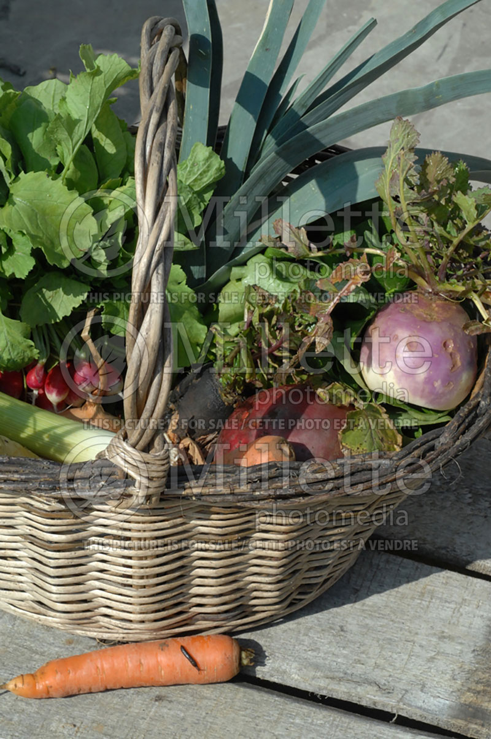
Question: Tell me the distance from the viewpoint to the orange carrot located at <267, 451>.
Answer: 772 mm

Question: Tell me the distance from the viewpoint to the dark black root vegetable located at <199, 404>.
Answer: 856 mm

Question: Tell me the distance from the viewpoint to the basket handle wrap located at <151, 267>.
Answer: 655 mm

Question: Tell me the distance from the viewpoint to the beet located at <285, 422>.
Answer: 815 mm

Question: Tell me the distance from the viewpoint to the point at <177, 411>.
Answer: 864 mm

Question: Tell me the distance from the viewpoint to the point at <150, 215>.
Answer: 654 mm

